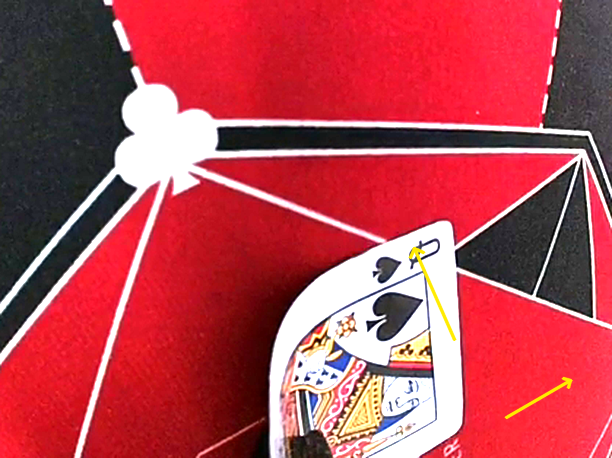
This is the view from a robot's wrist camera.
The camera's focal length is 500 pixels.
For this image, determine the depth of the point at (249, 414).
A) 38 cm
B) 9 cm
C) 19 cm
B
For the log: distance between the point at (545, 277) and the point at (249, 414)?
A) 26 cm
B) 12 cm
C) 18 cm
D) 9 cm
D
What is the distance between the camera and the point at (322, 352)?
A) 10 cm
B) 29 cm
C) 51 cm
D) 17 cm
A
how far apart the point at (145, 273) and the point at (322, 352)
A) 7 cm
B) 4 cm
B
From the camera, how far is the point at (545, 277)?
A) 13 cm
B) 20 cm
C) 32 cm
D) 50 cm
A
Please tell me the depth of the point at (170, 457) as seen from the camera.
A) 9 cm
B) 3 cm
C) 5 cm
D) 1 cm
A
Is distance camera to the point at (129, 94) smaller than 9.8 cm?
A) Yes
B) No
A
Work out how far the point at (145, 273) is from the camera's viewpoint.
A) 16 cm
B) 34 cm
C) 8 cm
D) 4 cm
C
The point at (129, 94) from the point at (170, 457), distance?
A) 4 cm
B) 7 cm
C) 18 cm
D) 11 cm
B
